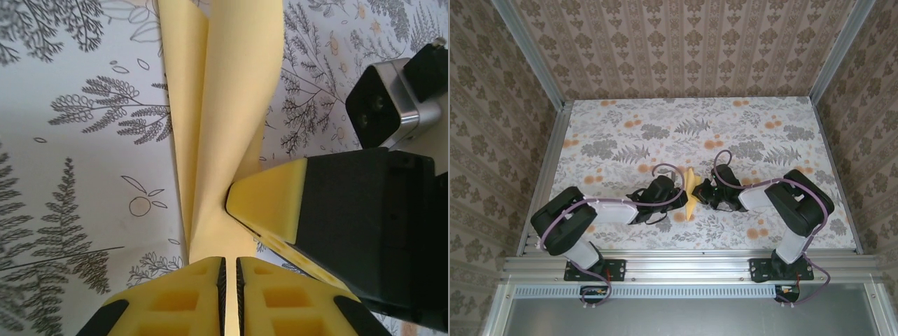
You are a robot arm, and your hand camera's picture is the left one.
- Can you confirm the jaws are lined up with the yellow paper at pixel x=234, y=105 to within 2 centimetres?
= nope
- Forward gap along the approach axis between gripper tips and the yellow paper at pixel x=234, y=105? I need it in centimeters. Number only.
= 4.8
